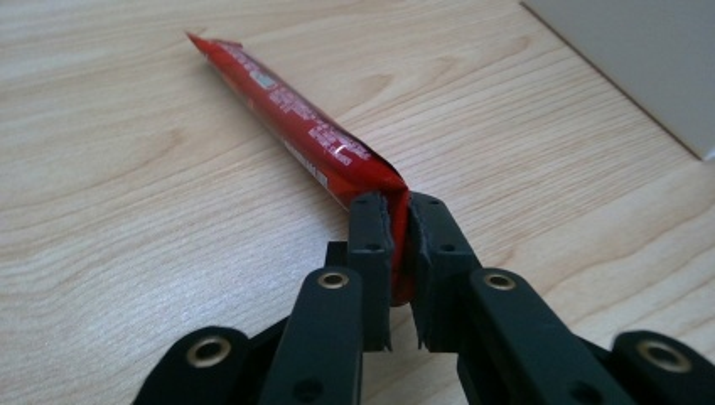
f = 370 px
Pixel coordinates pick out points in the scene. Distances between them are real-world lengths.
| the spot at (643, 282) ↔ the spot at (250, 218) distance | 136 mm |
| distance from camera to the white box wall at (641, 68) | 162 mm |
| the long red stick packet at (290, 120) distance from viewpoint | 109 mm |
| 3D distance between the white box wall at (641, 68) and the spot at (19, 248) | 249 mm |
